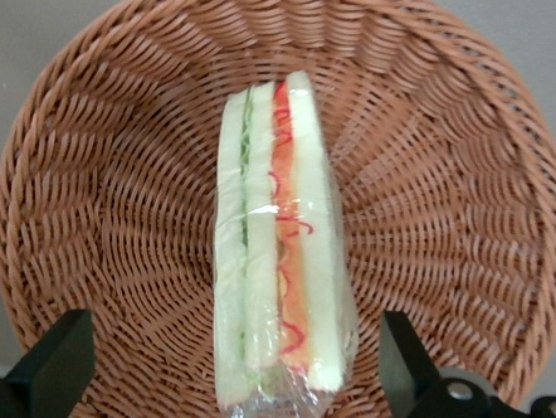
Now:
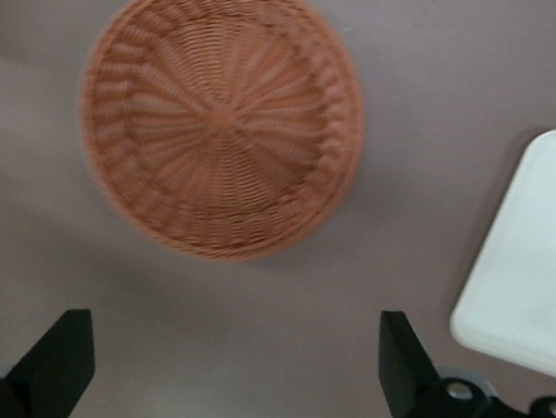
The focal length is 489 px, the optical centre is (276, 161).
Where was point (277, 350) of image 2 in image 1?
out of view
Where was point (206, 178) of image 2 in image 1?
[200, 318]
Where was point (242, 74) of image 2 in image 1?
[340, 178]
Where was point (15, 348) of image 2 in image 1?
out of view
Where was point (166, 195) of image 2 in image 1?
[117, 321]
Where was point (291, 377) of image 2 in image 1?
out of view
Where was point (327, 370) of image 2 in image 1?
out of view
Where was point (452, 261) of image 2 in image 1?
out of view
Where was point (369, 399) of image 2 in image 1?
out of view
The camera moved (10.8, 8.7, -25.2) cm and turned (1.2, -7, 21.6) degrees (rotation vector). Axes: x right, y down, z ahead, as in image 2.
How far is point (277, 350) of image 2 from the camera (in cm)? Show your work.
Match in image 1: out of view, so can't triangulate
Estimated depth ≈ 59.8 cm
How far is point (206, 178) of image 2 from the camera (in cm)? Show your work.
Match in image 1: (200, 318)
Lens distortion: small
Without the rotation = (200, 318) rotated by (-1.2, 7, -21.6) degrees = (324, 334)
Parallax in y = 334 - 178 = 156 px
Pixels from centre = 334 - 161 = 173 px
Depth = (focal length * move down - pixels from centre * move ahead) / parallax = (489 * 8.7 - 173 * (-25.2)) / 156 = (4254.3 - (-4359.6)) / 156 = 8613.9 / 156 = 55.2 cm
